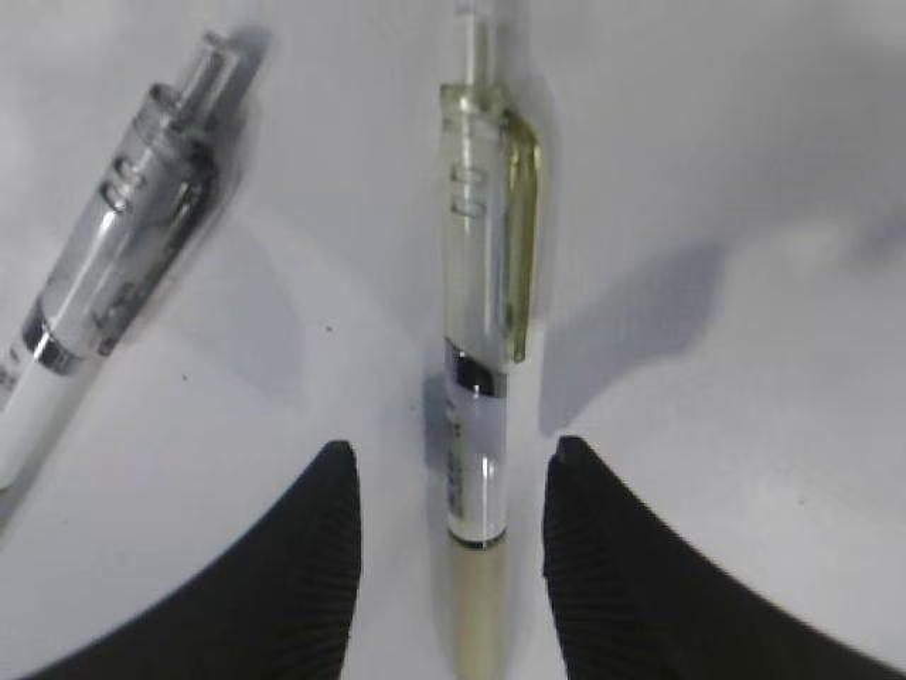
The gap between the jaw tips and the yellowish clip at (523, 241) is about 4.0 centimeters.
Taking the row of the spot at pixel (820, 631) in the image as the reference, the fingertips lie above it.
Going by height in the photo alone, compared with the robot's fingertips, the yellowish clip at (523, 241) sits higher.
